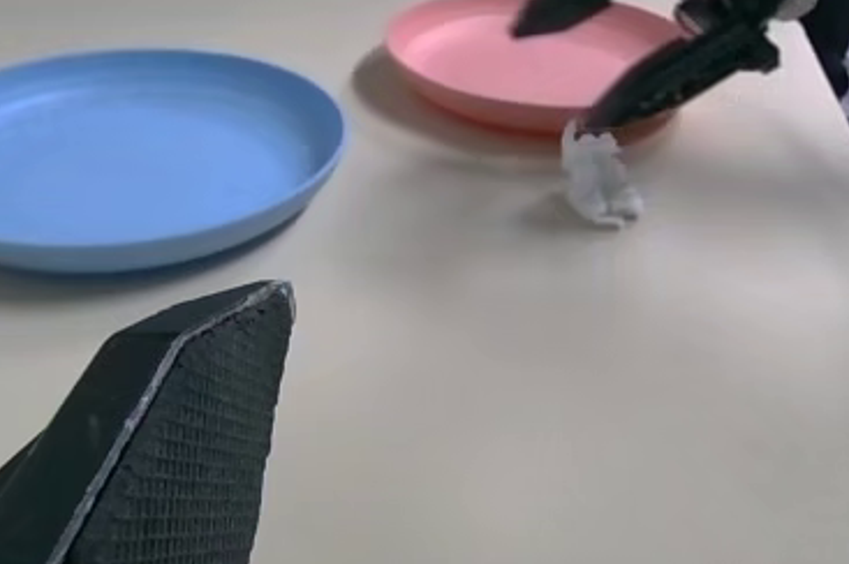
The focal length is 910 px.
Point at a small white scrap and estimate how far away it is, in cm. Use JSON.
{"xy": [602, 195], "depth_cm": 41.7}
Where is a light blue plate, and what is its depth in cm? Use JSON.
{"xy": [130, 160], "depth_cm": 41.9}
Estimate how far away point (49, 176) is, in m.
0.402
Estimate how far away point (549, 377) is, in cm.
32.0
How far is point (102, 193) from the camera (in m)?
0.392
